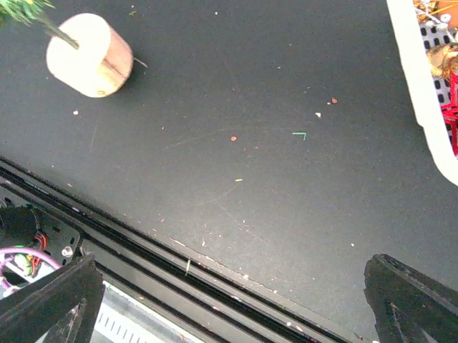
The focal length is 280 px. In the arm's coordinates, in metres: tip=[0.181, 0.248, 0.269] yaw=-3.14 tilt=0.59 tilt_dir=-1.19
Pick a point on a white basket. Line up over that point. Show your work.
White basket: at (408, 33)
Spot straight below the gripper: (283, 217)
Error right in the image: about 0.110 m
Error up in the image: about 0.157 m
Image right, in the arm's axes = (cos(yaw), sin(yaw)) = (cos(-3.14), sin(-3.14)) = (-1.000, -0.002)
Image up, in the arm's axes = (-sin(yaw), cos(yaw)) = (0.002, -1.000)
Move = error right * image right + error up * image up = 0.110 * (-1.000, -0.002) + 0.157 * (0.002, -1.000) = (-0.110, -0.157) m
Goal = tip + move = (0.181, 0.248) + (-0.110, -0.157) = (0.071, 0.091) m
Length of the move = sqrt((-0.110)^2 + (-0.157)^2) = 0.192 m
Lined up before the move (within 0.02 m)? 0.192 >= 0.02, so no
